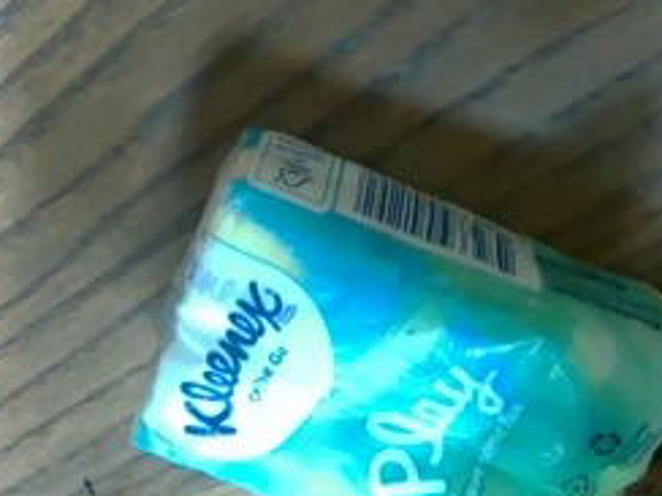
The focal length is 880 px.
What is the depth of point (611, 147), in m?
0.14
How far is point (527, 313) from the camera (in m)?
0.12
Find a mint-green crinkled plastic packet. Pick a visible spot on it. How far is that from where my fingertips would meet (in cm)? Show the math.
Where the fingertips would meet: at (259, 476), depth ≈ 9.5 cm
Mint-green crinkled plastic packet: at (421, 378), depth ≈ 12.7 cm
Forward = object depth - fingertip depth = 12.7 - 9.5 = 3.2 cm
Right of the fingertips ≈ 2.3 cm
Down from the fingertips ≈ -0.2 cm
Straight-line distance = √(forward² + right² + down²) = √(3.2² + 2.3² + (-0.2)²) = 3.9 cm
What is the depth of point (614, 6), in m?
0.13
